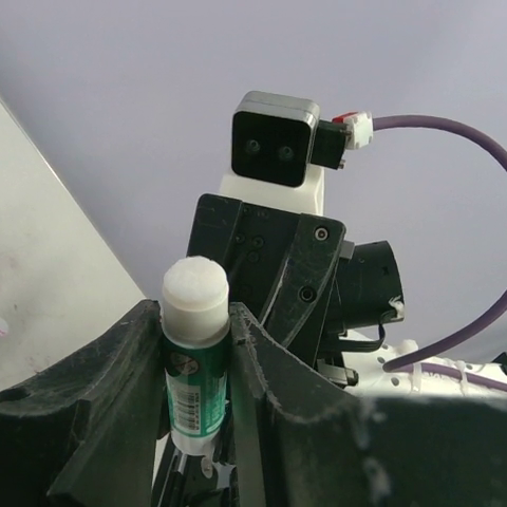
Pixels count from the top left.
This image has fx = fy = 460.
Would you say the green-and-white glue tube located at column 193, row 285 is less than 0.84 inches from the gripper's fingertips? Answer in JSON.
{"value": false}
